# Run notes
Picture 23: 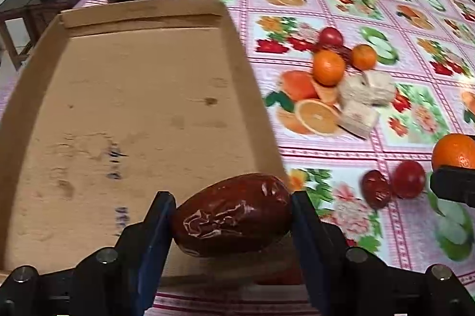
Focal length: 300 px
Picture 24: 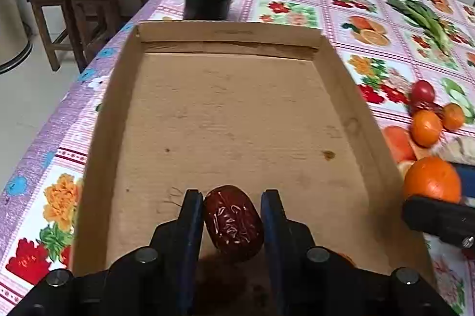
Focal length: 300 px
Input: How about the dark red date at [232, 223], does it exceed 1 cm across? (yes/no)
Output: Yes.
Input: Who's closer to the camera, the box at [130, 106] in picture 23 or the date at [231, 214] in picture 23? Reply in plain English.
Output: The date, by the look of it.
